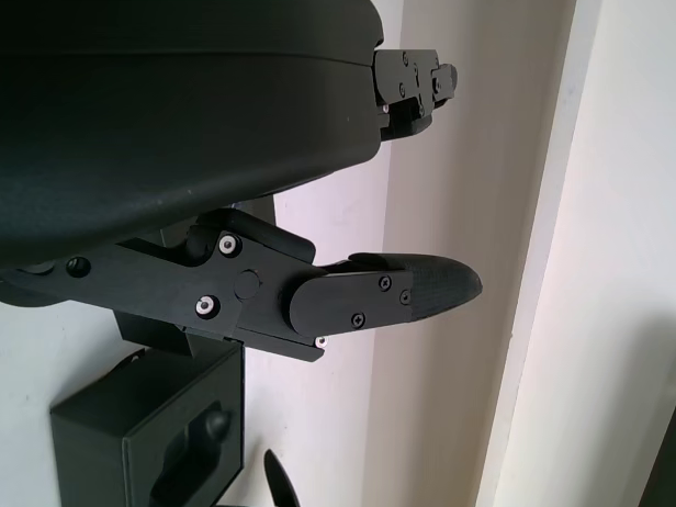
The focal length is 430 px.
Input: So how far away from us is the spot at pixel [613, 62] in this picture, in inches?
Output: It's roughly 22.1 in from the lens.
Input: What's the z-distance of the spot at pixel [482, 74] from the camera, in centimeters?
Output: Depth: 57.0 cm.
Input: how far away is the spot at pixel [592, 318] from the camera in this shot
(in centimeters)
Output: It's about 66.9 cm away.
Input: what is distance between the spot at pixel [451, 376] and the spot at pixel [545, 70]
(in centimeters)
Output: Around 46.8 cm, point to point.
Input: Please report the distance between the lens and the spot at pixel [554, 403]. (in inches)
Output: About 28.3 in from the camera.
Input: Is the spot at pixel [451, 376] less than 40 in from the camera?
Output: yes
